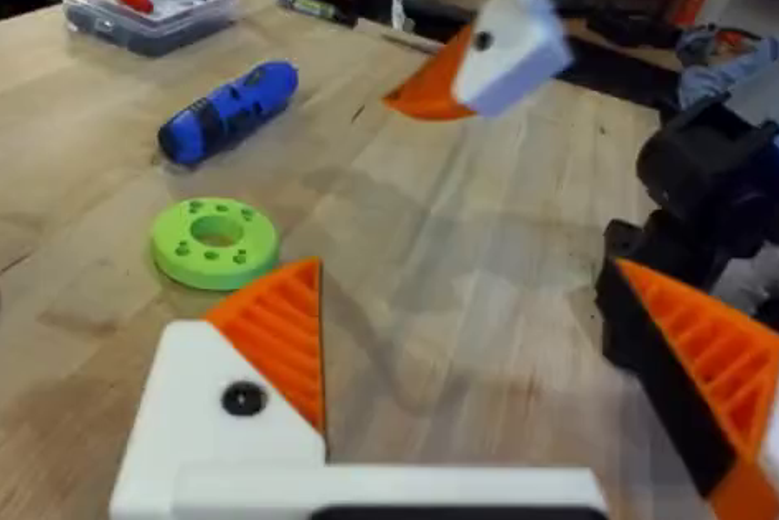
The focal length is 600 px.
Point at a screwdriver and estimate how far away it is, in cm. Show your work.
Pixel: (225, 113)
Edge pixels: (216, 90), (245, 136)
Size in the image = sqrt((245 - 216)^2 + (136 - 90)^2) = 54 px
Actual size: about 4.9 cm
Distance from the camera = focal length * actual size / size in the image = 600 * 4.9 / 54 = 54.4 cm
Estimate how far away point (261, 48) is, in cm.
78.0
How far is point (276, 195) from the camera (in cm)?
51.6
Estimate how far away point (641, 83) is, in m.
1.72
